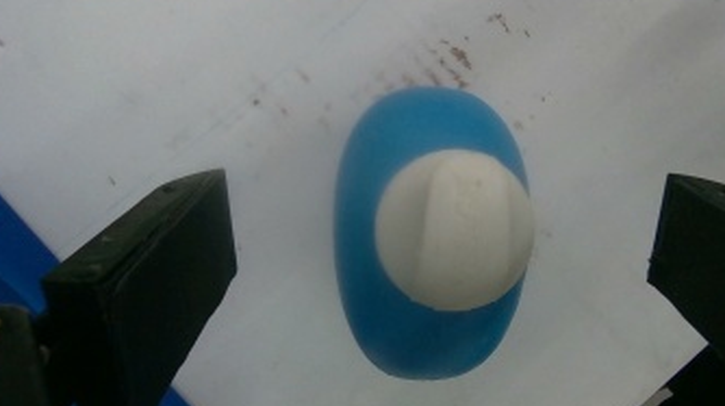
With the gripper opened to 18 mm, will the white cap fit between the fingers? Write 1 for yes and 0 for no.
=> 0
